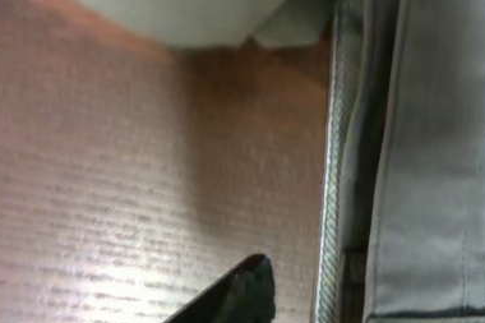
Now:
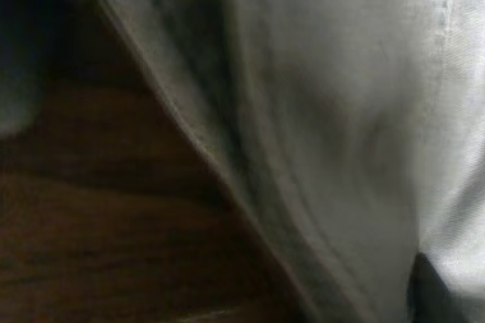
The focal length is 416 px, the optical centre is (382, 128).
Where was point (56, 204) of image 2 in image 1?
[300, 84]
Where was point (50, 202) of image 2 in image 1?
[298, 82]
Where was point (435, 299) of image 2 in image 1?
on the gripper
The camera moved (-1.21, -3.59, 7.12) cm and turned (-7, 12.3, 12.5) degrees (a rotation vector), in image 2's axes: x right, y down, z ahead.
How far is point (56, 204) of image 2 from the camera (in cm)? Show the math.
In image 1: (300, 84)
Lens distortion: too large to triangulate
Depth by eye ≈ 6.7 cm
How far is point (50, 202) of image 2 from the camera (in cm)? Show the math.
In image 1: (298, 82)
Lens distortion: too large to triangulate
Depth by eye ≈ 6.7 cm
